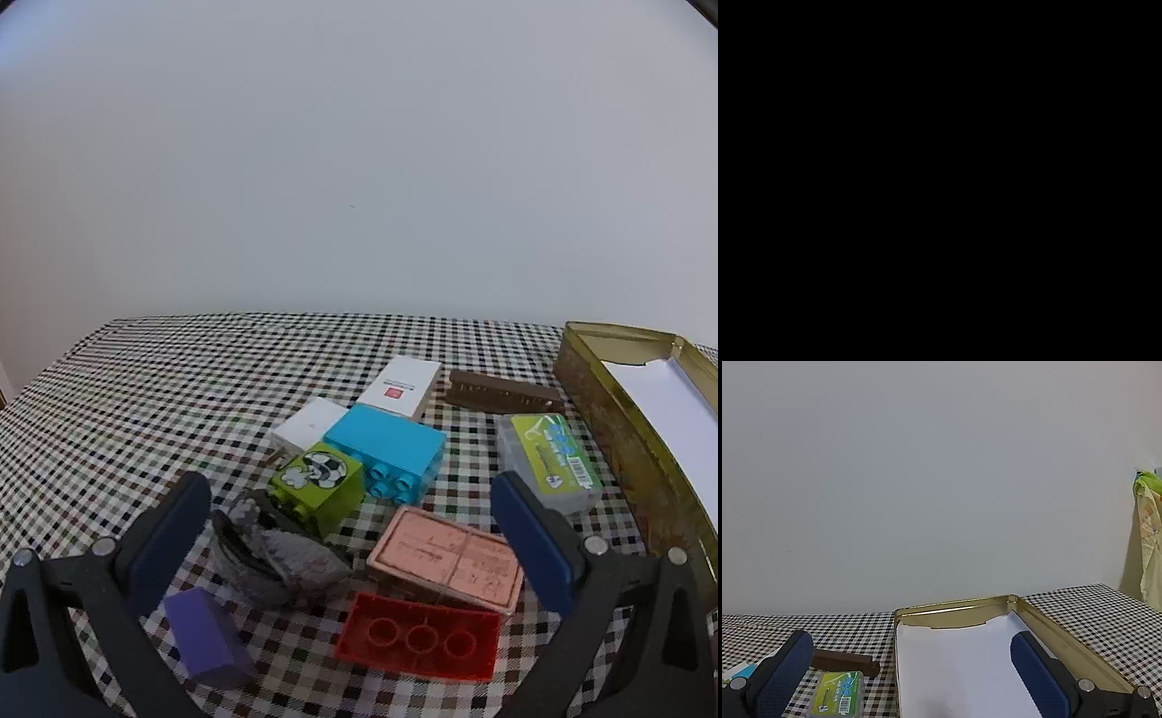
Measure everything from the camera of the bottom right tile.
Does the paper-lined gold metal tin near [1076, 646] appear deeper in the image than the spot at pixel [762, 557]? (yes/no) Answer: no
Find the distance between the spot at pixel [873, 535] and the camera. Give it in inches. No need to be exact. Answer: Estimated at 16 inches.
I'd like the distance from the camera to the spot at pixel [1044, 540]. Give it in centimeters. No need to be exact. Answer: The camera is 44 centimeters from the spot at pixel [1044, 540].
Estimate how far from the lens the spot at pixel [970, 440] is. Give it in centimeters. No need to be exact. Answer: Approximately 39 centimeters.
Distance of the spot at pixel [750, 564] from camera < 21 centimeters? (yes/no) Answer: no
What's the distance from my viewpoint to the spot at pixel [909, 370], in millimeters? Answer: I'd estimate 354 millimeters.
